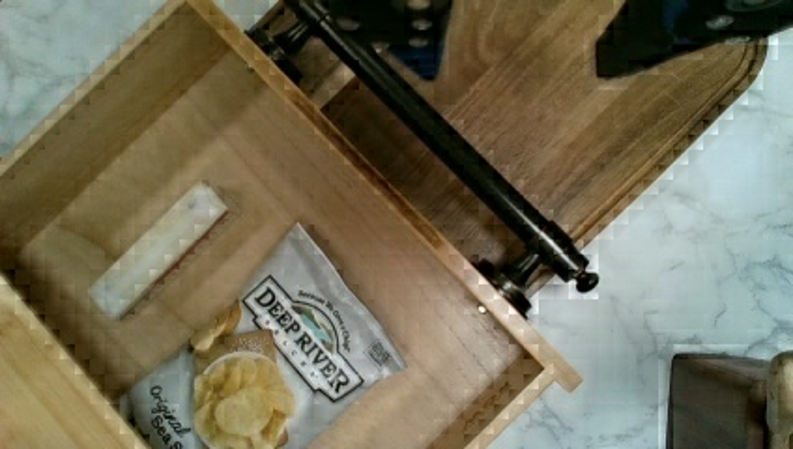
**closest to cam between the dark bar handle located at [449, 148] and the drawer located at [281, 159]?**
That's the dark bar handle.

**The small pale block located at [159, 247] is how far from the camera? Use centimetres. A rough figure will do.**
I'd estimate 42 cm.

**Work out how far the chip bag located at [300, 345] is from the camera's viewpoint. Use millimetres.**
The chip bag located at [300, 345] sits about 400 mm away.

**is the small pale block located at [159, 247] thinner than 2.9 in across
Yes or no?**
yes

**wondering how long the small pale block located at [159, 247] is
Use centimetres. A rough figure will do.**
12 cm end to end.

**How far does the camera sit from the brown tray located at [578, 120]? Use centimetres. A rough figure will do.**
45 cm.

